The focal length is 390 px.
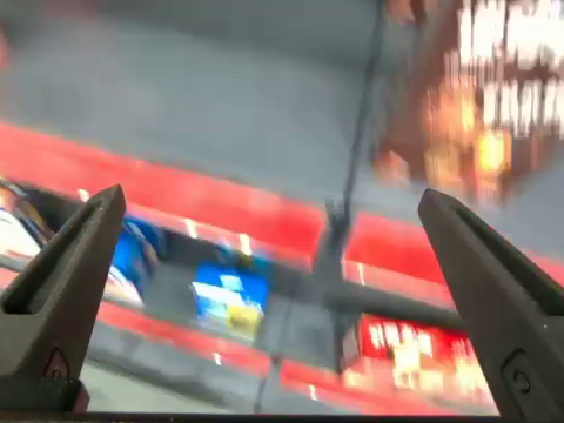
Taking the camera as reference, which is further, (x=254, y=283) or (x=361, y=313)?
(x=361, y=313)

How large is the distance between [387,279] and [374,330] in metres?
0.276

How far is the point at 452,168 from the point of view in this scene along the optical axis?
0.239 metres

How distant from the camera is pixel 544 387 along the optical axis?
77 millimetres

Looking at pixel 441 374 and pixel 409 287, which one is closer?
pixel 409 287

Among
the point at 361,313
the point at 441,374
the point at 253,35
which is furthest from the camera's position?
the point at 361,313

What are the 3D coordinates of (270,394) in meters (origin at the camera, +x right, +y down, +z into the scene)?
(-0.027, 0.408, 0.856)

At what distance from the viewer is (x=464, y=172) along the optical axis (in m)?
0.239

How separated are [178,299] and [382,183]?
1.426 ft

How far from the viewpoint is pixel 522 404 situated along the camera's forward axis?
8.3cm

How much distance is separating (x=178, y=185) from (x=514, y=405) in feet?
0.705

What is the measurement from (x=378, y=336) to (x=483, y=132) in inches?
13.74

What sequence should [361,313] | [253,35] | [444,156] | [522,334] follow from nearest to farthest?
[522,334]
[444,156]
[253,35]
[361,313]

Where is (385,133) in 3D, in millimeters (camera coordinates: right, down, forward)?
(60, -46, 230)

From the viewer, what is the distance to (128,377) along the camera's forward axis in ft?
2.748

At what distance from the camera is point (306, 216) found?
246 millimetres

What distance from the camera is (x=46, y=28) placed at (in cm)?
31.4

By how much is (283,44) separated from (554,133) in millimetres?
212

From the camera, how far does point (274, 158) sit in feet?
0.854

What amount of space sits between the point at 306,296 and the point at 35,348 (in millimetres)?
576

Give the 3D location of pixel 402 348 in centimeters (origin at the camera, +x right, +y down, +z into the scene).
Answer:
(14.8, 17.0, 49.2)

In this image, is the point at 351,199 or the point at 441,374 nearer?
the point at 351,199

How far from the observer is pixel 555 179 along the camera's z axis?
0.274 meters
